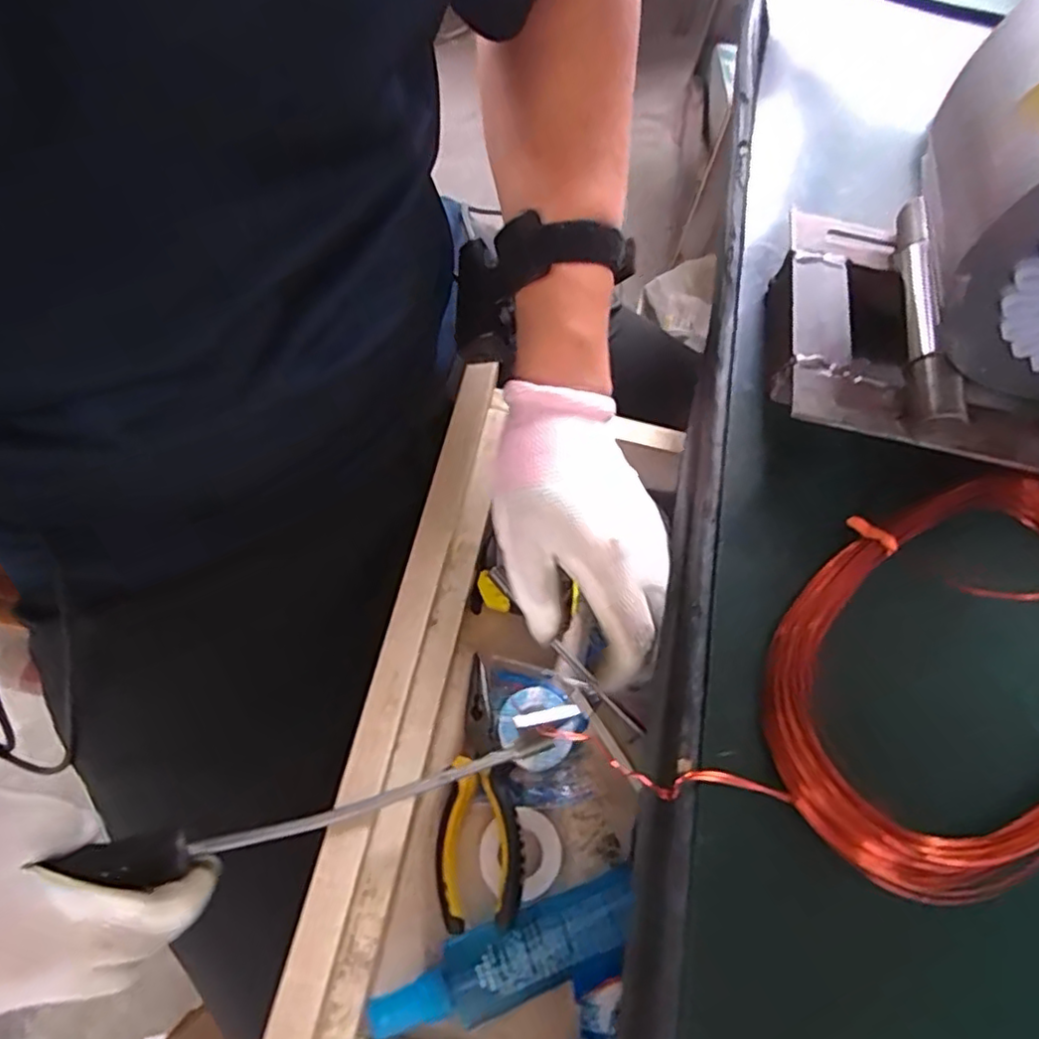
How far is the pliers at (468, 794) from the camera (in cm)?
38.8
